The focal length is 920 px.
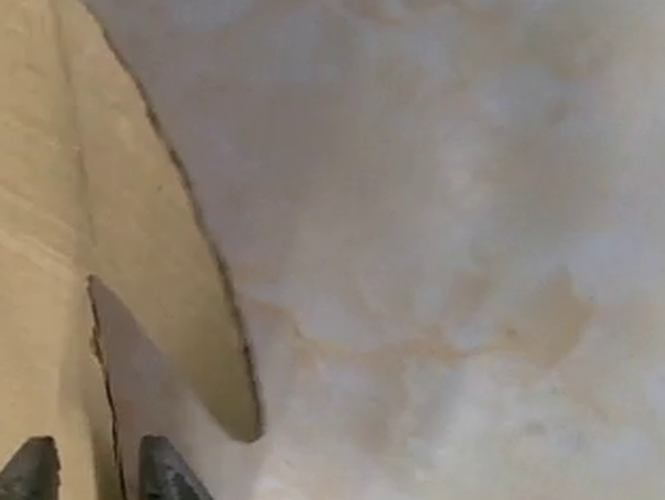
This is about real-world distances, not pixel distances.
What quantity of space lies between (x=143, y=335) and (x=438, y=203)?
0.271 feet

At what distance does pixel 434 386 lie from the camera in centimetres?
20.7

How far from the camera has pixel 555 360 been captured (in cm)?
19.7

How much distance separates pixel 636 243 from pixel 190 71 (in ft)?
0.33

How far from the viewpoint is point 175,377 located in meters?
0.23

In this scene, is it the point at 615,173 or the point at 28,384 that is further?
the point at 615,173

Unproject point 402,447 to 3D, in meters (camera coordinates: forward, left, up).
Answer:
(0.212, -0.015, -0.045)

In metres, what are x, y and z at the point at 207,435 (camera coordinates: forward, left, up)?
(0.230, 0.032, -0.047)

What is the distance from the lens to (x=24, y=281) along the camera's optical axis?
0.478 feet

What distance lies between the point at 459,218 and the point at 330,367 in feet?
0.15

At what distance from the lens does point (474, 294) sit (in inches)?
7.89

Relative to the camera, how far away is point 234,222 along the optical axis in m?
0.22

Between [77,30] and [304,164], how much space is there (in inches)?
3.76

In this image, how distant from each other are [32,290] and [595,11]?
0.370 feet

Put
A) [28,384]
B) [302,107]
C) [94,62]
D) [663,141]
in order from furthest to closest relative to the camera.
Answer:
[302,107] → [663,141] → [28,384] → [94,62]

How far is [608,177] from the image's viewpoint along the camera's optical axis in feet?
0.62

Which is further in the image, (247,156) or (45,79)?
(247,156)

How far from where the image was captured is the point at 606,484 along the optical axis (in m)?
0.20

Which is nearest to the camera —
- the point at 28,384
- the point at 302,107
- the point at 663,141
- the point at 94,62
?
the point at 94,62

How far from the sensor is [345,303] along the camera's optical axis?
21.1cm

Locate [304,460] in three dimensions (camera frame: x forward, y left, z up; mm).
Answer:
(222, 7, -50)
